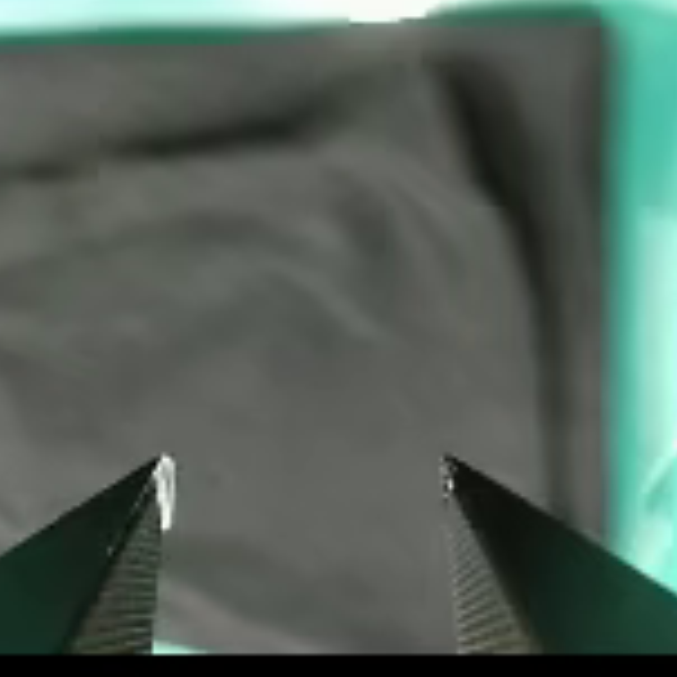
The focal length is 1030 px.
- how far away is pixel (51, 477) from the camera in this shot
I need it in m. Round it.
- 0.35 meters
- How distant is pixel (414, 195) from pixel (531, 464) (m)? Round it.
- 0.08 meters
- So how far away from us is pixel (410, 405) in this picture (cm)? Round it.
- 28 centimeters
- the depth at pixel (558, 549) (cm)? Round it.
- 13 centimeters
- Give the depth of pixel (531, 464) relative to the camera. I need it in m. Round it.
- 0.27 meters
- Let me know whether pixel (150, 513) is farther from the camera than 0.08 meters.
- yep
